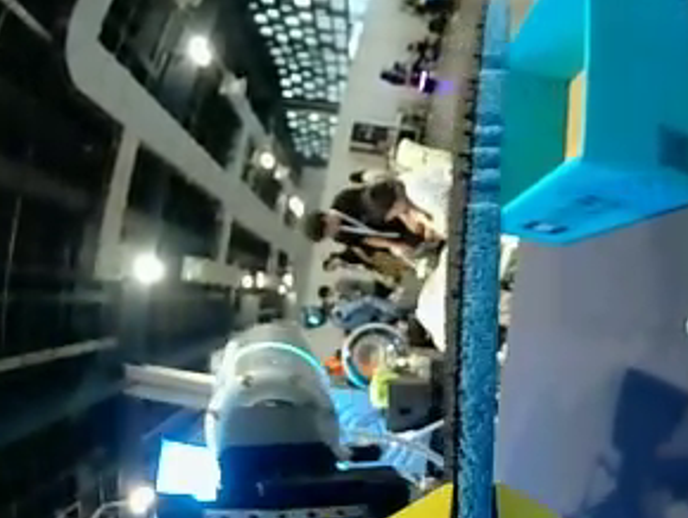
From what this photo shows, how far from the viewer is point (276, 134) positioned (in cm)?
826.7

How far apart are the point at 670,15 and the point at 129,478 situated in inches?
311.07

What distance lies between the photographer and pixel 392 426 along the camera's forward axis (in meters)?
2.764

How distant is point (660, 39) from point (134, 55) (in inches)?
275.01

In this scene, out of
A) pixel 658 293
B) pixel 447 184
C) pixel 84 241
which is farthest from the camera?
pixel 84 241

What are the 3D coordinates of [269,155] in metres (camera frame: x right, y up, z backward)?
(-1.296, 1.709, -8.216)

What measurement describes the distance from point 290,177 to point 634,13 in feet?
26.296

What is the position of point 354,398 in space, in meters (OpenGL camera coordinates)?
(0.050, -0.887, -3.145)

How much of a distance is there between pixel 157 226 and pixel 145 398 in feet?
8.113

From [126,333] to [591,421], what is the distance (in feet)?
23.455

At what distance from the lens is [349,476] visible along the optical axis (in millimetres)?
245

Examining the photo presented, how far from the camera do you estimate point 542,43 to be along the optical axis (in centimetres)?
67.4

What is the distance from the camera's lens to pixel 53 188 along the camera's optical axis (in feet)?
16.858

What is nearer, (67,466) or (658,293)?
(658,293)

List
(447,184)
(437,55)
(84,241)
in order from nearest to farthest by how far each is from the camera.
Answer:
1. (447,184)
2. (84,241)
3. (437,55)

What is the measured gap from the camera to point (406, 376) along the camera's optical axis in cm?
281.3

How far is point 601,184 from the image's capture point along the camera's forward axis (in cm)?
42.2

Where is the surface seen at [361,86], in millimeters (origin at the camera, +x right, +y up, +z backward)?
(169, 2569, -7213)

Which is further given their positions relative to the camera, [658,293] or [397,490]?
[658,293]

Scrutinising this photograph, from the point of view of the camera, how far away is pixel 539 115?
0.762 m

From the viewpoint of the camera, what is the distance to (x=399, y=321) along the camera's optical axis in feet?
11.643

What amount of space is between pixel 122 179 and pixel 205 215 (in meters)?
1.916

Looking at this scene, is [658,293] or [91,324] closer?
[658,293]
